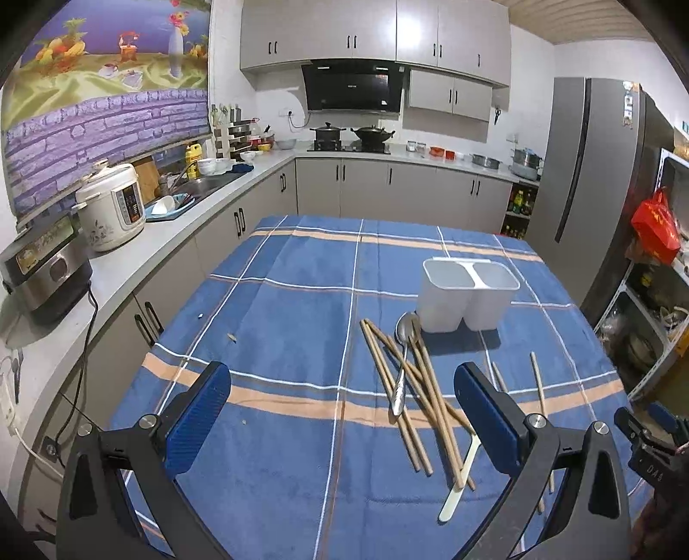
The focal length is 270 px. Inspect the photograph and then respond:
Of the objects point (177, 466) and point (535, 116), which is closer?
point (177, 466)

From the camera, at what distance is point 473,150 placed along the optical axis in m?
2.284

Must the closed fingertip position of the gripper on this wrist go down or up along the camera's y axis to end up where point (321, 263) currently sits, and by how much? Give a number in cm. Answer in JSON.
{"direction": "up", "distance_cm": 8.3}

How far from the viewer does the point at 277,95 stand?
84.10 inches

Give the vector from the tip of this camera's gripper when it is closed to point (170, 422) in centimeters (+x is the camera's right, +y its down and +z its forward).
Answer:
(-5.5, 0.8, -6.8)

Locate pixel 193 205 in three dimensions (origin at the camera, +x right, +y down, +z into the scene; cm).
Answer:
(-64.1, -34.6, 96.1)

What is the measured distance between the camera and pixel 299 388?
1.025ft

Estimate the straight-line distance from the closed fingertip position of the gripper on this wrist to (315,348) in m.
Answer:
0.244

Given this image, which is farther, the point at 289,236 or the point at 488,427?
the point at 289,236

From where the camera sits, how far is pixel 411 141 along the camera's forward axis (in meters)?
2.331

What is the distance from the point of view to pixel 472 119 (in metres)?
2.079

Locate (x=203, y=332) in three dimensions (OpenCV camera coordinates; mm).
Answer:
(-220, 72, 372)

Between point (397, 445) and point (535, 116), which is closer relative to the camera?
point (397, 445)

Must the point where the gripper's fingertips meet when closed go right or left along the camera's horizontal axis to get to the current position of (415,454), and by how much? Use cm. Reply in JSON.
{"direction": "right", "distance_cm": 8.0}

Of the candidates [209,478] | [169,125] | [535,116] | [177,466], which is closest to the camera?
[177,466]

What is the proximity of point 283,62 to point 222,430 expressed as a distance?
2.606 meters

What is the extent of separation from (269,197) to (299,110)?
1.363 m

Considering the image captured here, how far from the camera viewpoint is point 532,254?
0.631m

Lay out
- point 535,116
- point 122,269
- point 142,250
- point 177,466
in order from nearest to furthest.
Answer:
1. point 177,466
2. point 122,269
3. point 142,250
4. point 535,116

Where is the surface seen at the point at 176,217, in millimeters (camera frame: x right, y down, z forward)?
(-654, -271, 865)

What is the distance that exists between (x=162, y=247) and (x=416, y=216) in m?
2.080

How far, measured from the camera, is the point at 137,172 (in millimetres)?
979

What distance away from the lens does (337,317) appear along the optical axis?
0.418m

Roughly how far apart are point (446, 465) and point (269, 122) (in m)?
2.967

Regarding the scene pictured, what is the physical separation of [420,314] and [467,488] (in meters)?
0.259

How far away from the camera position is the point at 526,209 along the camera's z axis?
6.876 ft

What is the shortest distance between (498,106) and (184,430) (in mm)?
3171
